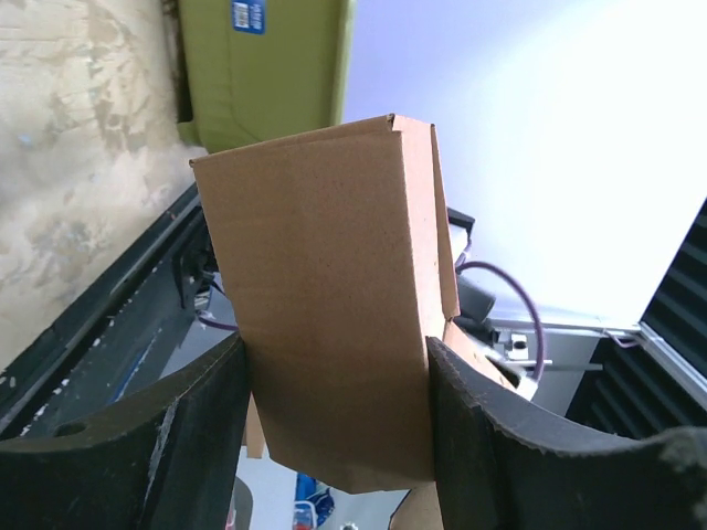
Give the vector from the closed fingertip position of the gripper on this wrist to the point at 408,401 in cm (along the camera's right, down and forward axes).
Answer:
(2.1, 1.0, -3.6)

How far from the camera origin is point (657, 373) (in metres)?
2.428

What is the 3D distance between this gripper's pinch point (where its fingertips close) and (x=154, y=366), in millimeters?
344

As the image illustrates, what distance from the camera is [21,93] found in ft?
0.712

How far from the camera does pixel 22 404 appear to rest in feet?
0.788

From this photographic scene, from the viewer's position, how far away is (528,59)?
0.730 metres

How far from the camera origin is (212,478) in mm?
98

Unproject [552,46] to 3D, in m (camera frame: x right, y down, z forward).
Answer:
(0.325, -0.375, 0.721)

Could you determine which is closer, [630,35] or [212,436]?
[212,436]

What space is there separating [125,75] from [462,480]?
36.4 cm

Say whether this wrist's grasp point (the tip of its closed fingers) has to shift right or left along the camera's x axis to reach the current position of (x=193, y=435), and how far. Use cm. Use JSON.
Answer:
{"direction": "left", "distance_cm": 2.5}

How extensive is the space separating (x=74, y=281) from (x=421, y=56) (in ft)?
2.139

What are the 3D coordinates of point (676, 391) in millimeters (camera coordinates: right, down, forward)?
(1714, 667, 2309)

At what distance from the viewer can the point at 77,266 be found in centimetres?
28.4

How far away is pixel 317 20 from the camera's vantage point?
1.164 ft

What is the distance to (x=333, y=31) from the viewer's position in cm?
35.9

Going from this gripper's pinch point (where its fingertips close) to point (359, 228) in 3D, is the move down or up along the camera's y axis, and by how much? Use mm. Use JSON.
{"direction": "up", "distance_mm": 34}

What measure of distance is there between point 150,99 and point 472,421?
40.0 cm

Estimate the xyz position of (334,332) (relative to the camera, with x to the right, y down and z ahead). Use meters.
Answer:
(-0.007, 0.016, 0.110)

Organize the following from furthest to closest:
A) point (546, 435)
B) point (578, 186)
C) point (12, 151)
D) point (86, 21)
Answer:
point (578, 186), point (86, 21), point (12, 151), point (546, 435)

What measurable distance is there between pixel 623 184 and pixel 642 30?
0.268m

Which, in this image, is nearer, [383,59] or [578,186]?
[383,59]

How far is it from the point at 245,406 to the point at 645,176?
0.937 metres

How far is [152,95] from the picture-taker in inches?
14.88

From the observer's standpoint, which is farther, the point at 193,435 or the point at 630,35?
the point at 630,35

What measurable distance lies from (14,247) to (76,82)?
0.112 metres

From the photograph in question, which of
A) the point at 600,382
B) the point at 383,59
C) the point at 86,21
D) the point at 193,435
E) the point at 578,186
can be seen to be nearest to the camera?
the point at 193,435
